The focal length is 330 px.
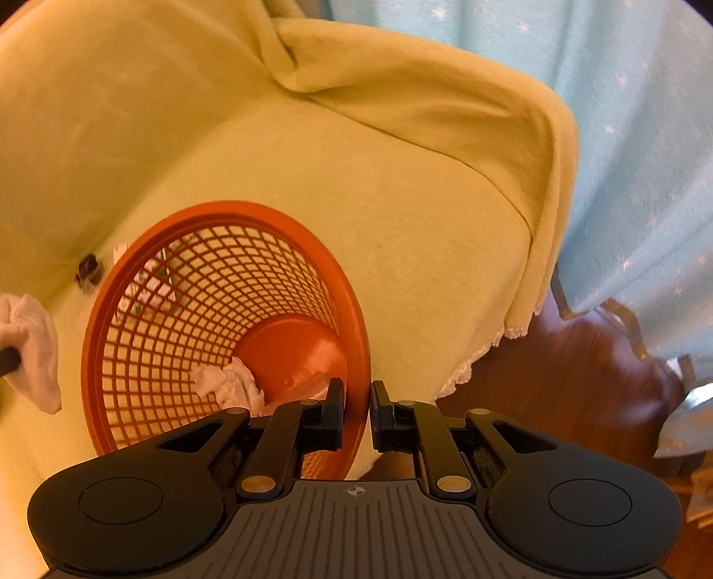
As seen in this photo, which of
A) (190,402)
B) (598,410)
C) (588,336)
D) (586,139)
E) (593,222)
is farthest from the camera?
(588,336)

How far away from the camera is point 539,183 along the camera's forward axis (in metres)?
0.38

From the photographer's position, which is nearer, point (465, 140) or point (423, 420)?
point (423, 420)

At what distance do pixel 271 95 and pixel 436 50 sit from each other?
361 millimetres

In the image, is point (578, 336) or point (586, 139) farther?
point (578, 336)

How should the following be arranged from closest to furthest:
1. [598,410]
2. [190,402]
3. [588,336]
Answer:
[190,402] < [598,410] < [588,336]

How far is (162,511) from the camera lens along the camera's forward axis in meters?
0.04

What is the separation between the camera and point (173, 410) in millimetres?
211

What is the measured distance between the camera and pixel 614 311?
0.68 meters

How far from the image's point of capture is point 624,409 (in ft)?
2.10

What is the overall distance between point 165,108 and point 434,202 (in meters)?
0.47

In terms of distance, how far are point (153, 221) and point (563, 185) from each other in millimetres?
621

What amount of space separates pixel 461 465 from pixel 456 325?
0.33 m

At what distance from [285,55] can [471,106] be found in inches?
14.57

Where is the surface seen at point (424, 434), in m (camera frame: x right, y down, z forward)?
(0.018, 0.031, 0.079)

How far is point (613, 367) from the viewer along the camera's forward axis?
26.75 inches

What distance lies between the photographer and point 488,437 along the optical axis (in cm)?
7.2

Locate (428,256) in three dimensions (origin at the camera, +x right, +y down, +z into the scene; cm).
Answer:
(9.2, -6.9, 39.9)

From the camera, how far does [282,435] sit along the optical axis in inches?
3.04

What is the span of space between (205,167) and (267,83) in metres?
0.22

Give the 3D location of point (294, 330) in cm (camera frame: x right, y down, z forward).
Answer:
(-5.1, 1.5, 28.5)

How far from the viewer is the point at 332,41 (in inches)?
15.73

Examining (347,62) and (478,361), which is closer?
(347,62)
